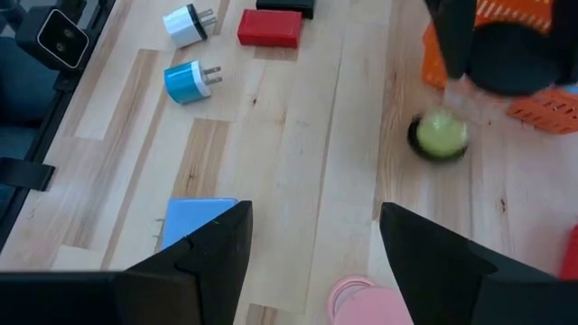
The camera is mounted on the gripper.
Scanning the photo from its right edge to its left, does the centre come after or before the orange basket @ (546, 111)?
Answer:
After.
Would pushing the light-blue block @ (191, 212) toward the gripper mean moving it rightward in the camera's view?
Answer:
Yes.
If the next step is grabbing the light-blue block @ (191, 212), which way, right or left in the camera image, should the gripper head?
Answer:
Left.
